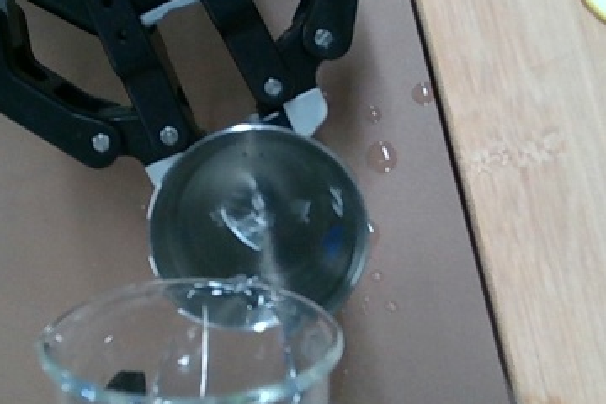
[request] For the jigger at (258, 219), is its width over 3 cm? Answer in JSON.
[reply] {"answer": true}
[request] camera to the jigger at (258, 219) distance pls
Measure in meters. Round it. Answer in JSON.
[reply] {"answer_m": 0.16}
